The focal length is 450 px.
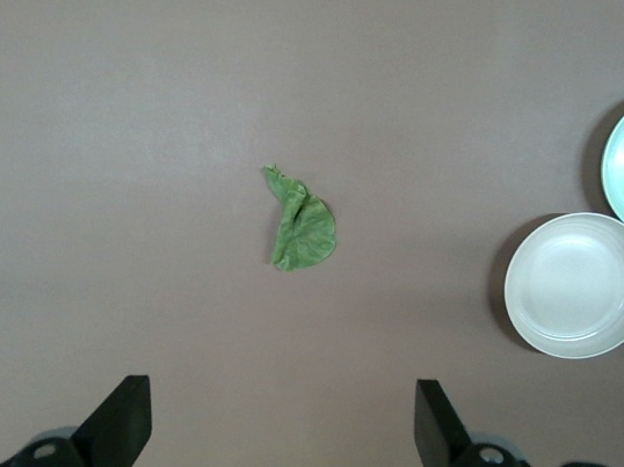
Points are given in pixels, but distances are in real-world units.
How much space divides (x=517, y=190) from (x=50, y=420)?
29.24 inches

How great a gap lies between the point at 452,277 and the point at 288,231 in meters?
0.235

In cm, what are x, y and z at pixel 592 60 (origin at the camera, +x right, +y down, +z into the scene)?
(36.7, -22.6, 58.3)

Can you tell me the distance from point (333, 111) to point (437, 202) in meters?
0.186

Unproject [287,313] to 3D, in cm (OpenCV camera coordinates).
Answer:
(-3.5, 11.2, 63.0)

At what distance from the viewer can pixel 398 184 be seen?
60.6 cm

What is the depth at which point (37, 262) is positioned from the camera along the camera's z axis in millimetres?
628

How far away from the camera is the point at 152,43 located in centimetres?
59.0

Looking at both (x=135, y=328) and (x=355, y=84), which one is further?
(x=135, y=328)

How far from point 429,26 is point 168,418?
25.77 inches

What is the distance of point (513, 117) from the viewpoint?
0.593 metres

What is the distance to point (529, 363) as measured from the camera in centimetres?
63.1

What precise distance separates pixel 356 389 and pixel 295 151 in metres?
0.347

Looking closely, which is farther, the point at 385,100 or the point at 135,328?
the point at 135,328

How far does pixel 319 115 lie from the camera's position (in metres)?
0.597

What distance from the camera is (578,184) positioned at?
0.601 m

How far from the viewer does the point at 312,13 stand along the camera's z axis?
1.910 ft

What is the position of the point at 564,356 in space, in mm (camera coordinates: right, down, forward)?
(341, 166, 603)

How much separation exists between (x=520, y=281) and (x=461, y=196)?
0.453ft

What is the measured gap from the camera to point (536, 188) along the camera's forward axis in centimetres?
60.2

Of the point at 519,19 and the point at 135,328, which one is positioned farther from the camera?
the point at 135,328
